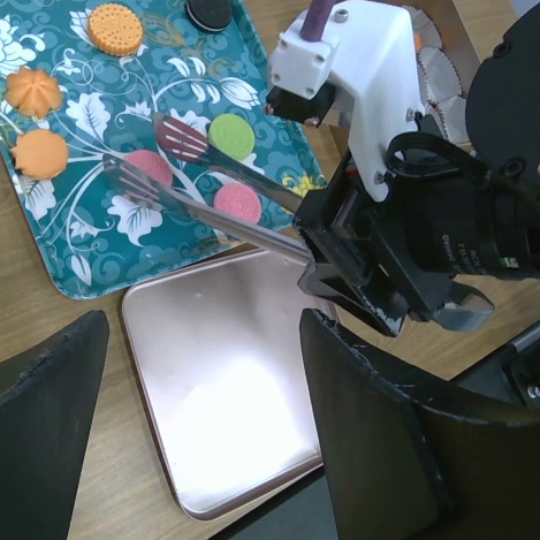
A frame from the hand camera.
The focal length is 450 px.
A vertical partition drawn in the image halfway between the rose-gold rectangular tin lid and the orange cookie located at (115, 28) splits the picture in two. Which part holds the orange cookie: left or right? left
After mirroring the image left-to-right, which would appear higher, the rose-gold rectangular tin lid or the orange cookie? the orange cookie
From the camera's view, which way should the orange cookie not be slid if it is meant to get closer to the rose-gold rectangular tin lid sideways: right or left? left
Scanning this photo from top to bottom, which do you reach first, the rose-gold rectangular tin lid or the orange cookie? the orange cookie
